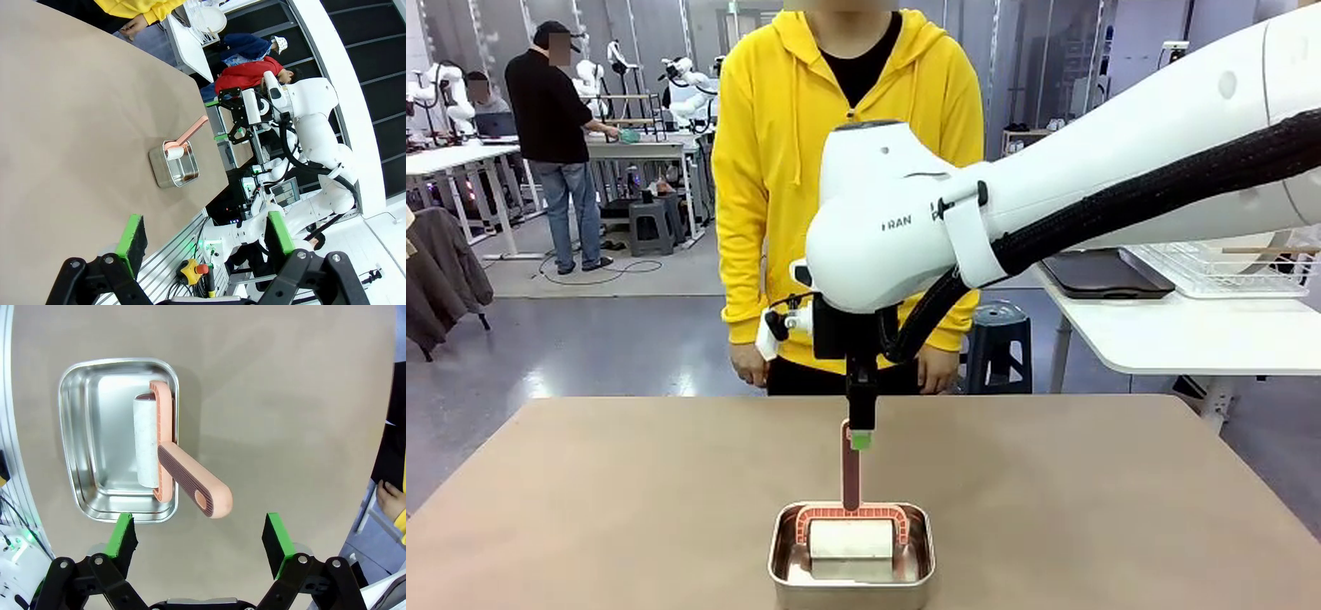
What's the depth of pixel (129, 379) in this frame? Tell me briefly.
253 mm.
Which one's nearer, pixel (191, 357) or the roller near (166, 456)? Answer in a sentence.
The nearer one is the roller near (166, 456).
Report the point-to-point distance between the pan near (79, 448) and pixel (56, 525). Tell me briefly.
Just about 171 mm.
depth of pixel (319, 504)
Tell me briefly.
Looks like 358 mm.
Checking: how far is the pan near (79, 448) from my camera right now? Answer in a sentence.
It's 252 mm away.
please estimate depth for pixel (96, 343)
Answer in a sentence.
The depth is 232 mm.
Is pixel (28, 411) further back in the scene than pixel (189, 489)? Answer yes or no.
Yes.
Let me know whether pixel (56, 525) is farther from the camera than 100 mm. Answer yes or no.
Yes.
